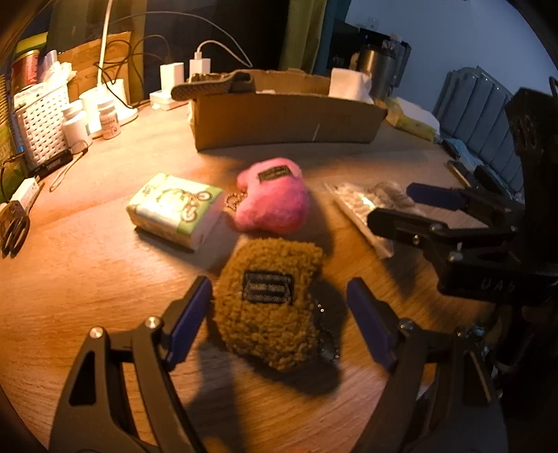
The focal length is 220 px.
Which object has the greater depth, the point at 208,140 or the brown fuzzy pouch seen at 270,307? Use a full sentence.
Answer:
Looking at the point at 208,140 and the brown fuzzy pouch seen at 270,307, the one further back is the point at 208,140.
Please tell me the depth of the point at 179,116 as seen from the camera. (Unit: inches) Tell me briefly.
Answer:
The point at 179,116 appears at a camera distance of 11.1in.
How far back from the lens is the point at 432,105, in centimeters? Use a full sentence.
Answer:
Along the camera's viewing axis, the point at 432,105 is 136.2cm out.
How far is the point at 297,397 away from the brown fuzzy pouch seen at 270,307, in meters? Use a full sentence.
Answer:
The point at 297,397 and the brown fuzzy pouch seen at 270,307 sit about 0.058m from each other.
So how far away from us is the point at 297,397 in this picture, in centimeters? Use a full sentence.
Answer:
The estimated depth of the point at 297,397 from the camera is 8.8cm.
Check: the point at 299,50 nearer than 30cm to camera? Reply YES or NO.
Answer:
NO
